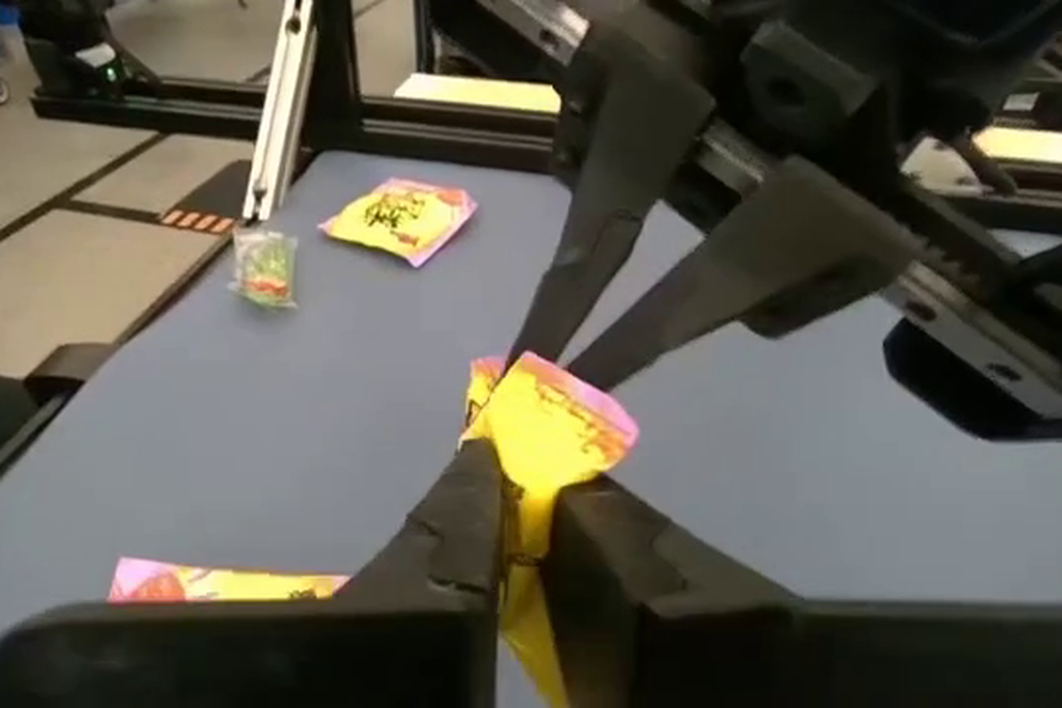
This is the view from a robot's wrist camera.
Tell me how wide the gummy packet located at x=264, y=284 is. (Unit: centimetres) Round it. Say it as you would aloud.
Three centimetres
